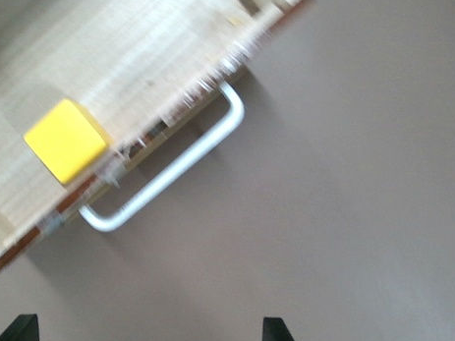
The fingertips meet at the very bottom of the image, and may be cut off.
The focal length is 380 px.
the drawer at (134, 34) along-axis offset from the fingertips (centimetres):
20.4
lateral and vertical end effector move to the drawer (centimetres):
2.9 to the left, then 17.7 up
the smooth white handle depth (from camera) (centimetres):
31.5
left/right shift for the yellow block (centimetres):
7.6 to the left
